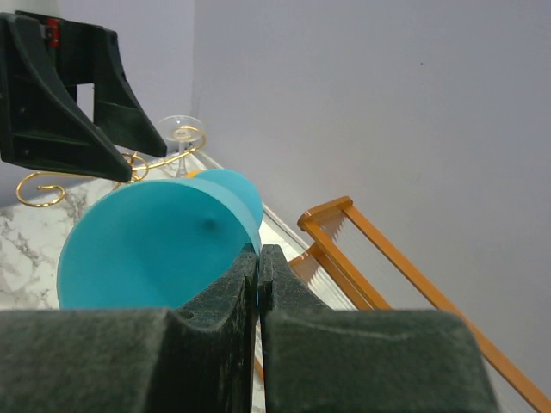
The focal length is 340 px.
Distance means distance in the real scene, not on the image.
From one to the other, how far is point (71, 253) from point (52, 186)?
32.02 inches

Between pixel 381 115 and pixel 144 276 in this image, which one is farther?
pixel 381 115

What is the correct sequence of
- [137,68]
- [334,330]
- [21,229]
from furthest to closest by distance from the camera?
[137,68], [21,229], [334,330]

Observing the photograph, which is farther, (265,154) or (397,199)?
(265,154)

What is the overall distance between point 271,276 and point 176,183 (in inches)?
2.97

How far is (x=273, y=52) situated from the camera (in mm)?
717

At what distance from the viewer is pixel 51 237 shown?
71.6 centimetres

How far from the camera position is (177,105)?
37.87 inches

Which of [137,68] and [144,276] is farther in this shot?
[137,68]

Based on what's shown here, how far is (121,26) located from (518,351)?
3.305 ft

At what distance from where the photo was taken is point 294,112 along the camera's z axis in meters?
0.741

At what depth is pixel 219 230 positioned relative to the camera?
0.605ft

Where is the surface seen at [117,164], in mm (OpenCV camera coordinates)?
(-121, -33, 256)

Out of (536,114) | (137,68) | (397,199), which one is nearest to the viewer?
(536,114)

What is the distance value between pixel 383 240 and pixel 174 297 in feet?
1.307

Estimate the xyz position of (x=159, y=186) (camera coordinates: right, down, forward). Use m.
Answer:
(-0.054, -0.010, 0.154)

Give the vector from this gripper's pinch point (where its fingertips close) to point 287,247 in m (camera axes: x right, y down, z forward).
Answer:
(0.032, 0.080, 0.701)

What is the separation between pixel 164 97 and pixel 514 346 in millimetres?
962

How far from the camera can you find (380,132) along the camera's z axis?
0.618 m

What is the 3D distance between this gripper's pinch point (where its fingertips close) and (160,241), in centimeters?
6.0

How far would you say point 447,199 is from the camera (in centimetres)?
57.7

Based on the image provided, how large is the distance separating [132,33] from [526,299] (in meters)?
0.930

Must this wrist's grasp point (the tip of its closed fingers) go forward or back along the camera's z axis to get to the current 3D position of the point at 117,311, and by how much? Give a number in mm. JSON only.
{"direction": "back", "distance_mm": 115}

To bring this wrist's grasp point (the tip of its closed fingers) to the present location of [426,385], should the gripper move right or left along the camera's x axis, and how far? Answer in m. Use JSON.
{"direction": "right", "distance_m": 0.020}

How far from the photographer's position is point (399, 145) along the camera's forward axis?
602 mm

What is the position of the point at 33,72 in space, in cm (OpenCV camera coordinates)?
(-15.9, -8.8, 21.8)

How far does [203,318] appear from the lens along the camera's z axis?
0.236ft
